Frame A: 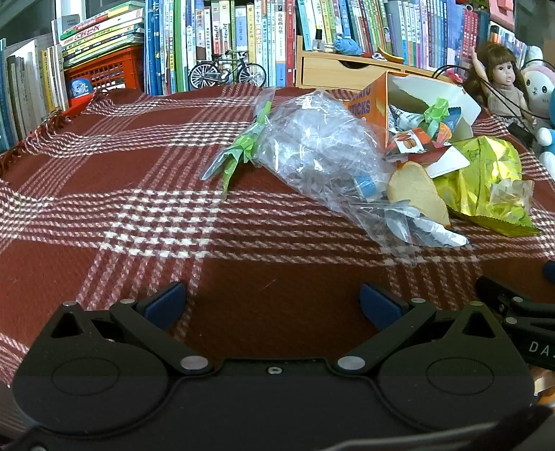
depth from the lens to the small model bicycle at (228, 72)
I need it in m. 0.536
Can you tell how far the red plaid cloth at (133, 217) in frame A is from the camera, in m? 0.194
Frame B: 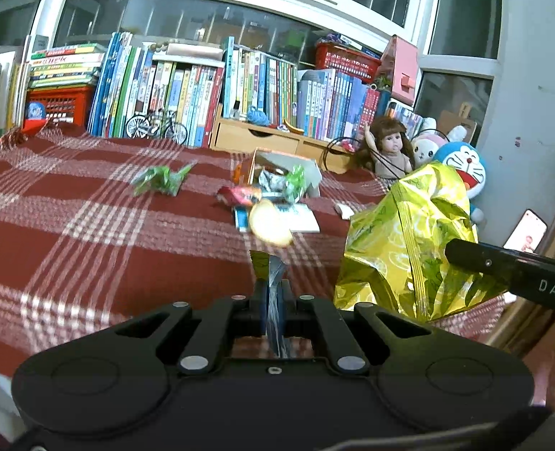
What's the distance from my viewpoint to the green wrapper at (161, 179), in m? 0.301
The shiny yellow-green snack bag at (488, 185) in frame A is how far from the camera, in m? 0.200
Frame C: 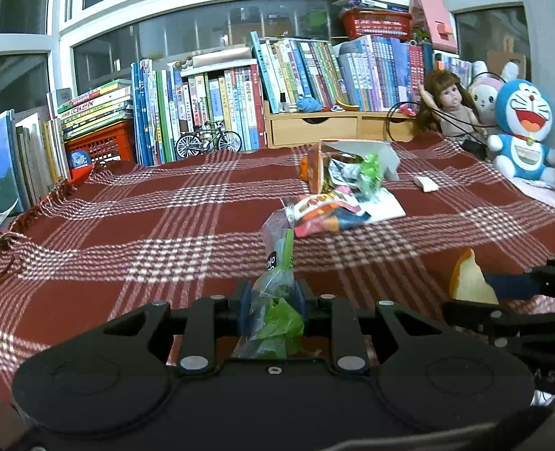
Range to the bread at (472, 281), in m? 0.146
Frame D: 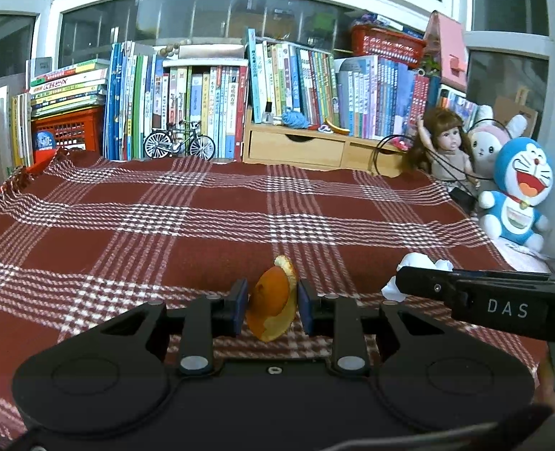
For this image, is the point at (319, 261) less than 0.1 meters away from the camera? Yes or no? No.
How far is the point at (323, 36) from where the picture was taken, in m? 0.733
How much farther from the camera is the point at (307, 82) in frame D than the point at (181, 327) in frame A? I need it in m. 0.487
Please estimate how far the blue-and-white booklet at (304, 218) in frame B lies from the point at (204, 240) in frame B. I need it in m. 0.153
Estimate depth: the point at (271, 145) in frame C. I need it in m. 0.686
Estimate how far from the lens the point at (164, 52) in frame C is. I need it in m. 0.769
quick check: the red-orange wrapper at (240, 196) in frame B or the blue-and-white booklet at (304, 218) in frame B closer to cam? red-orange wrapper
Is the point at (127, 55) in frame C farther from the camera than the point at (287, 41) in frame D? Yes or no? Yes.
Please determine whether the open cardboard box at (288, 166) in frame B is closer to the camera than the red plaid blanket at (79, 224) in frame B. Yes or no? No.
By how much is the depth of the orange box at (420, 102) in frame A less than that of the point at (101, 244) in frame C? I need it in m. 0.082
